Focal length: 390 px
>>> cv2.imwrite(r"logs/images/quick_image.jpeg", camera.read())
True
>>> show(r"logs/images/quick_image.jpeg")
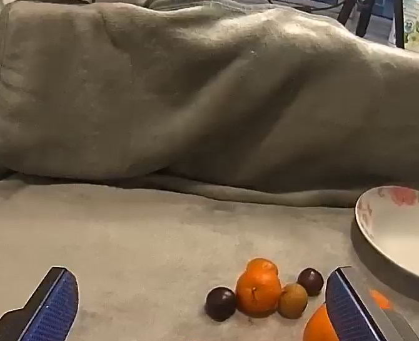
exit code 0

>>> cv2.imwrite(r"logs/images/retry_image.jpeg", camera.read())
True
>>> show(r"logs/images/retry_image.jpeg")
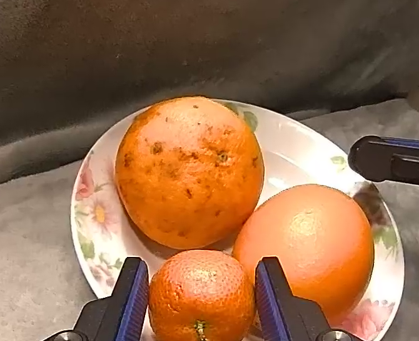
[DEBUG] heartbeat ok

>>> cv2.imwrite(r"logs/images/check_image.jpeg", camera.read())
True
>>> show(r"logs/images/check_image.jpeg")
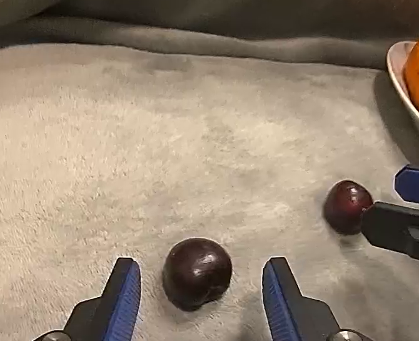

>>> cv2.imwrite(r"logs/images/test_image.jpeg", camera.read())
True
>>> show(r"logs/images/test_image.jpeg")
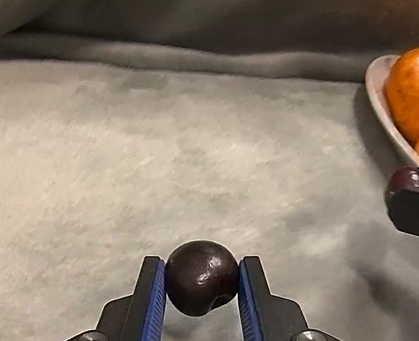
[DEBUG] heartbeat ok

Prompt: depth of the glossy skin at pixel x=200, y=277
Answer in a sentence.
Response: The estimated depth of the glossy skin at pixel x=200, y=277 from the camera is 109 mm.

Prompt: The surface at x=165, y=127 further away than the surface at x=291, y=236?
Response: Yep.

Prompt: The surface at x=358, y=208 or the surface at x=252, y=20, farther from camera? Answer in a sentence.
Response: Between the surface at x=358, y=208 and the surface at x=252, y=20, the one lying at greater depth is the surface at x=252, y=20.

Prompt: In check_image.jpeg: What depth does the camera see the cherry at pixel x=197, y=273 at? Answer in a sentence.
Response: The scene depth at the cherry at pixel x=197, y=273 is 125 mm.

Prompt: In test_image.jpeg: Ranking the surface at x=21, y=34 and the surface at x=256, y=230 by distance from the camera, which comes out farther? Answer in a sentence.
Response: Looking at the surface at x=21, y=34 and the surface at x=256, y=230, the one further back is the surface at x=21, y=34.

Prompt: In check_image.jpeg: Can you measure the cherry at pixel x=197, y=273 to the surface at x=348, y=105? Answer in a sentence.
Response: A string stretched from the cherry at pixel x=197, y=273 to the surface at x=348, y=105 would measure 170 mm.

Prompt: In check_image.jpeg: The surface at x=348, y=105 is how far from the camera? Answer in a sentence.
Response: The estimated depth of the surface at x=348, y=105 from the camera is 242 mm.

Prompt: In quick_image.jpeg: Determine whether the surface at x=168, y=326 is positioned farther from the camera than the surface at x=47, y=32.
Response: Nope.

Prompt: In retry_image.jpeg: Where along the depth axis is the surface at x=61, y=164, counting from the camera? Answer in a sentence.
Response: The surface at x=61, y=164 appears at a camera distance of 221 mm.

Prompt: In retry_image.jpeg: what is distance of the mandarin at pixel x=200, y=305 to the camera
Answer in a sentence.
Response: From the lens, the mandarin at pixel x=200, y=305 is about 108 mm away.

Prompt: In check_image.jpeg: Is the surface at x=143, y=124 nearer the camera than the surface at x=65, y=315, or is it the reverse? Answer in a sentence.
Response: Looking at the surface at x=143, y=124 and the surface at x=65, y=315, the camera sits closer to the surface at x=65, y=315.

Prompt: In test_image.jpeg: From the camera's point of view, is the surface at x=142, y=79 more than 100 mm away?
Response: Yep.

